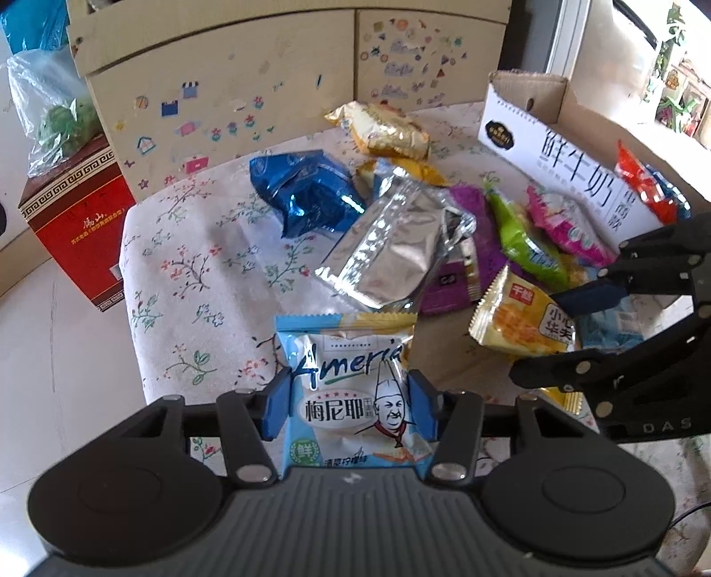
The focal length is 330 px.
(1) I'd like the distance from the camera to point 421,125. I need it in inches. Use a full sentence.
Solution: In camera coordinates, point 421,125 has a depth of 14.2 inches.
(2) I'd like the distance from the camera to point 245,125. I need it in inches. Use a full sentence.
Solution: In camera coordinates, point 245,125 has a depth of 11.6 inches.
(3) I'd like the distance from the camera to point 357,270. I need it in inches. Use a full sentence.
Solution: In camera coordinates, point 357,270 has a depth of 7.3 inches.
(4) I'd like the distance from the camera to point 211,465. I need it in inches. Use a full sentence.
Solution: In camera coordinates, point 211,465 has a depth of 5.8 inches.
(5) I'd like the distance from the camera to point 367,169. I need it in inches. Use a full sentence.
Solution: In camera coordinates, point 367,169 has a depth of 9.8 inches.
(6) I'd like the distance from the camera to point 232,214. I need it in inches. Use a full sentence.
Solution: In camera coordinates, point 232,214 has a depth of 10.4 inches.
